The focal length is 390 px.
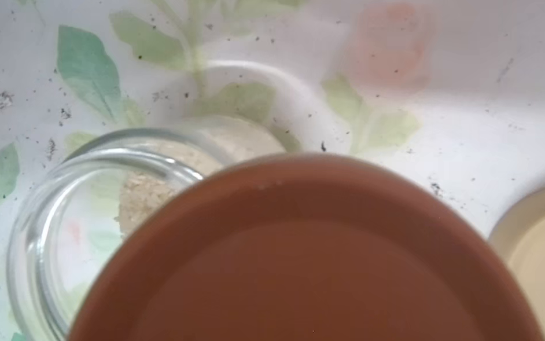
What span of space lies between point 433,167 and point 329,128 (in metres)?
0.06

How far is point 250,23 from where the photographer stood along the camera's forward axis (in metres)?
0.20

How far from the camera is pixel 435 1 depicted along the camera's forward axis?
17.9cm

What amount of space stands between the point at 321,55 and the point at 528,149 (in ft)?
0.37

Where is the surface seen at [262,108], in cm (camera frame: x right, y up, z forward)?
(-0.5, 3.0, 20.4)

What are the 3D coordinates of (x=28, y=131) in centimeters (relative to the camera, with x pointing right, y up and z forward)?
(-13.7, 2.1, 23.1)

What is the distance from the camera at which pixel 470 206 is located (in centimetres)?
19.5

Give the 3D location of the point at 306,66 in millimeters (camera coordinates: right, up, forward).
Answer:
(18, 50, 196)

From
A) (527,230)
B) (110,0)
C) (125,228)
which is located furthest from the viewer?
(125,228)

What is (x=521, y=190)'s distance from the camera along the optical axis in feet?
0.62

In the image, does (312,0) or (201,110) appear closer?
(312,0)

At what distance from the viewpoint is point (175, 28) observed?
0.20 metres

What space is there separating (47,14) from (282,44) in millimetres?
128

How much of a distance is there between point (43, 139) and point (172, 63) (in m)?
0.09

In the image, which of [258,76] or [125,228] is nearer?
[258,76]

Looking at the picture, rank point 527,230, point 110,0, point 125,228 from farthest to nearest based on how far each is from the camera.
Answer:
point 125,228 → point 110,0 → point 527,230

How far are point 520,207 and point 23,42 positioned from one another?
0.28 m

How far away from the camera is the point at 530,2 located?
17.1 centimetres

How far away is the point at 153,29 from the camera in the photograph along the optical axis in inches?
8.11

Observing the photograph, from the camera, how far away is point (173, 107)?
0.21 metres

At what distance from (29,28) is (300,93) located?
0.15m

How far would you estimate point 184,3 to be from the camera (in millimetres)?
201
